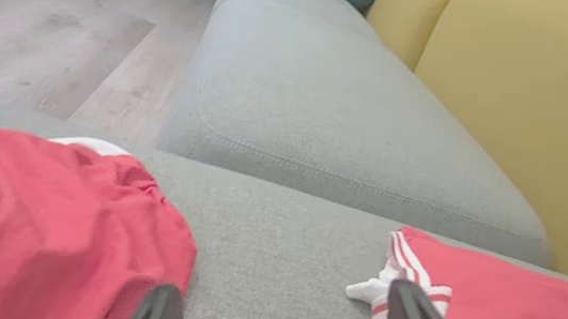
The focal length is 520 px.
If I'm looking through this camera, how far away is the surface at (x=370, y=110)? 820 millimetres
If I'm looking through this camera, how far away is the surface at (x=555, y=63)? 979 millimetres
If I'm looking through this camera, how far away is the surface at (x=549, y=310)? 310 millimetres
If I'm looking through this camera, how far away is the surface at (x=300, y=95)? 773 millimetres
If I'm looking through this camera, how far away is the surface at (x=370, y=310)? 314 millimetres
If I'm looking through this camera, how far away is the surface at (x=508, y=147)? 1009 millimetres
